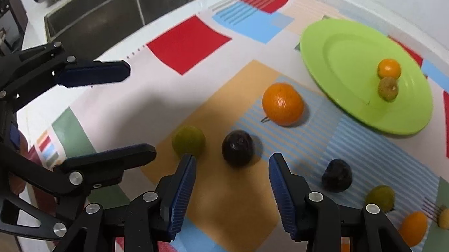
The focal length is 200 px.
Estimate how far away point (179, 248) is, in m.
0.124
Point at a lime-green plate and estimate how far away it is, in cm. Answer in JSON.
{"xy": [343, 52], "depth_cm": 25.0}
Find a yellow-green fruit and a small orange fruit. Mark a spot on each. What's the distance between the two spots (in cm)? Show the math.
Yellow-green fruit: pixel (188, 139), depth ≈ 16.0 cm
Small orange fruit: pixel (282, 104), depth ≈ 16.8 cm
Difference across the image ≈ 8.3 cm
Depth difference = 16.8 − 16.0 = 0.8 cm
Total distance = √(difference across the image² + depth difference²) = √(8.3² + 0.8²) = 8.3 cm
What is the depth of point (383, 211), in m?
0.115
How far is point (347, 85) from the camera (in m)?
0.215
